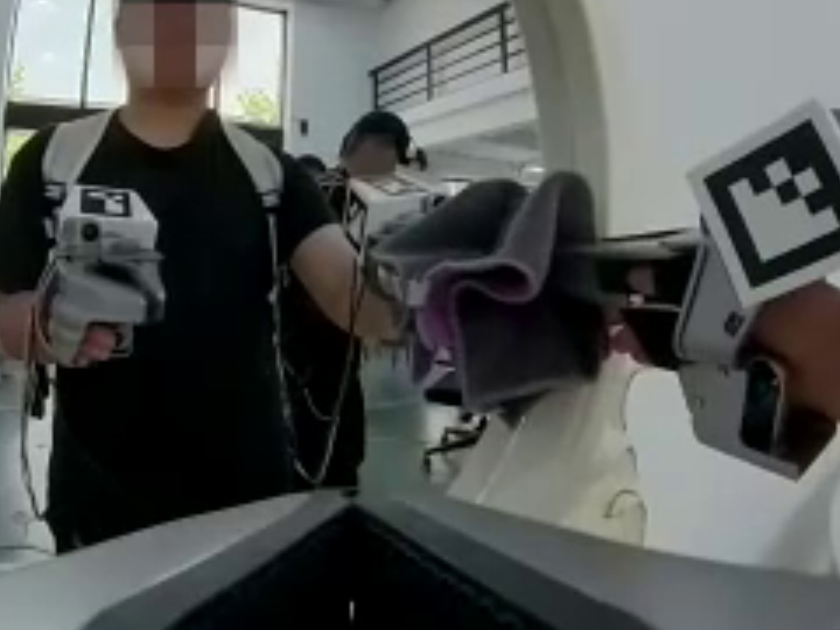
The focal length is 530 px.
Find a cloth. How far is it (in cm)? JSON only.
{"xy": [509, 306], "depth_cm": 30.0}
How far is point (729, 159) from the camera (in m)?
0.19
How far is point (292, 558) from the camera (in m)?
0.09
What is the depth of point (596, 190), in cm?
35.1
